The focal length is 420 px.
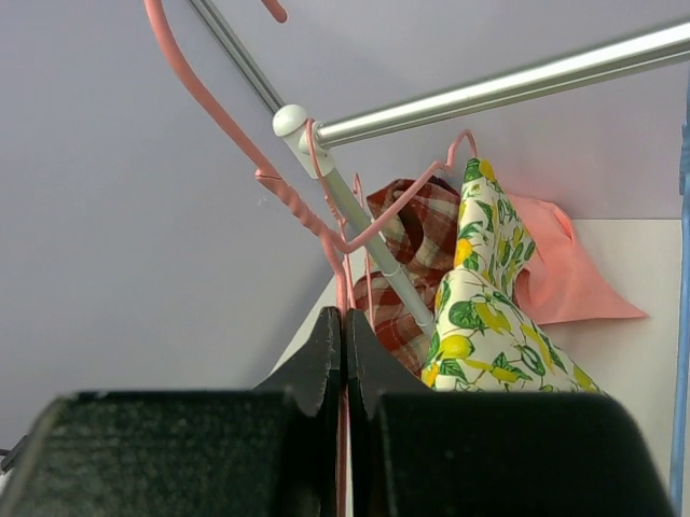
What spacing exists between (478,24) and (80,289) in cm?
79.4

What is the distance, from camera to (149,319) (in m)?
0.839

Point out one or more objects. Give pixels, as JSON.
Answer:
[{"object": "thin pink wire hanger", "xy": [341, 289]}]

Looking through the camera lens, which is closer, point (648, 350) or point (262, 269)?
point (648, 350)

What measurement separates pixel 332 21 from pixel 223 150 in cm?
35.7

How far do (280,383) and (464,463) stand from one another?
2.24 inches

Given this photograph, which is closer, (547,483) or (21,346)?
(547,483)

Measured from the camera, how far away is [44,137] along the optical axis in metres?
0.696

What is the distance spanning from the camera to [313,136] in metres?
0.334

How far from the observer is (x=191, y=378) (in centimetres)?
91.3

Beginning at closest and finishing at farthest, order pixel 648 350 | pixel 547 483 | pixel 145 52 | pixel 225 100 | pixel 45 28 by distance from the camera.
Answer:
pixel 547 483, pixel 648 350, pixel 45 28, pixel 145 52, pixel 225 100

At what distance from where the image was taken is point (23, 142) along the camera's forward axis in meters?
0.677

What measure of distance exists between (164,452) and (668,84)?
2.399 ft

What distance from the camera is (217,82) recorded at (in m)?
0.904

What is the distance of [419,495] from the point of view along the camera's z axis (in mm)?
29

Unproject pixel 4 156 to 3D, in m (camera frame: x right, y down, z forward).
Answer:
(-0.546, -0.169, 0.662)

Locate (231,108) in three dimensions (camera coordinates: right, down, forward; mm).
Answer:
(-261, -343, 930)

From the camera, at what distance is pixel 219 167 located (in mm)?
921
